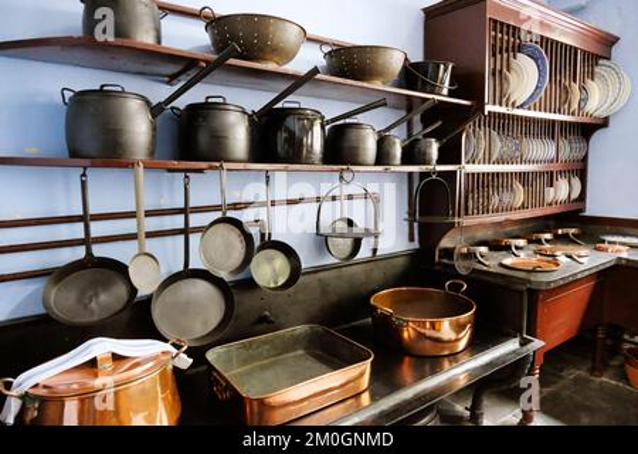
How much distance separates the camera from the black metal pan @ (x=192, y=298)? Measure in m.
1.60 m
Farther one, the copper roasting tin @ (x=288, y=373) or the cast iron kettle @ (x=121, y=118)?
the copper roasting tin
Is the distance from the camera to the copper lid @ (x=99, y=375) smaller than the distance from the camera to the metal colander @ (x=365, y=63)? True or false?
true
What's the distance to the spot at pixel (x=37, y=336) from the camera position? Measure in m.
1.42 m
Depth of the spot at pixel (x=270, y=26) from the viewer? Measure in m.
1.44 m
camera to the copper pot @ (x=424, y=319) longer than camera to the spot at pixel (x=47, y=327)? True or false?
true
